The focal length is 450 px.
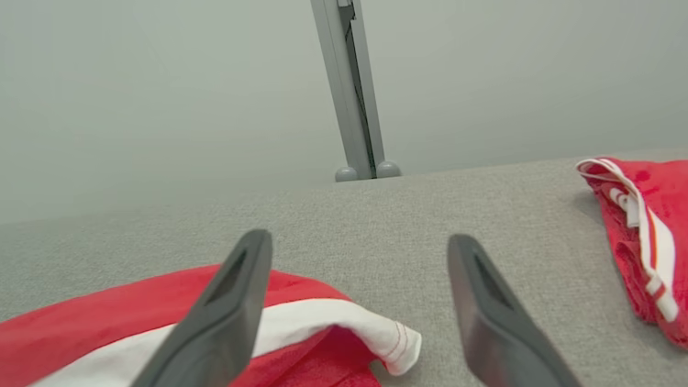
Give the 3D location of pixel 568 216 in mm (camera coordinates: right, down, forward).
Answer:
(166, 17, 324)

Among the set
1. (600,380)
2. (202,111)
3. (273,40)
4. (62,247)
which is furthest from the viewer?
(202,111)

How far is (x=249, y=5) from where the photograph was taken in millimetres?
661

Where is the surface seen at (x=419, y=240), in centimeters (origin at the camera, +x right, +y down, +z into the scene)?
(5.6, 3.5, 33.1)

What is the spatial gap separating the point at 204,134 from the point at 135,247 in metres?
0.381

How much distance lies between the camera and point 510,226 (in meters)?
0.326

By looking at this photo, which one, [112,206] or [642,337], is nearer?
[642,337]

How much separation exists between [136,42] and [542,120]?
63.2cm

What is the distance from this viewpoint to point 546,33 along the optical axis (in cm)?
61.6

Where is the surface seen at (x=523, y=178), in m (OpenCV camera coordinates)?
(0.160, -0.014, 0.395)

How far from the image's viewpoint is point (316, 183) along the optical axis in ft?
2.551

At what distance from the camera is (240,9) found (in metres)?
0.666

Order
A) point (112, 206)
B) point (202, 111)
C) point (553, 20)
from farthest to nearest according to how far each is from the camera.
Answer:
point (112, 206)
point (202, 111)
point (553, 20)

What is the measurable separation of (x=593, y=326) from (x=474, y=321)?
7.55 inches

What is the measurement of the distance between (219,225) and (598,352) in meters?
0.326

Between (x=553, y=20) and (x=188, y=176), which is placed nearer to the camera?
(x=553, y=20)

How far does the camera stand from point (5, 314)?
355 millimetres

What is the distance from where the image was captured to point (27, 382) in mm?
221

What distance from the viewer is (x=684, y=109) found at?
630 millimetres

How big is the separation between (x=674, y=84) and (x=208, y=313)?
0.751 m

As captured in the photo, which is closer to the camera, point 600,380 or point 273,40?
point 600,380

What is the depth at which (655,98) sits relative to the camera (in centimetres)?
63.0

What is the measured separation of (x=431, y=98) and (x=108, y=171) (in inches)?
23.20
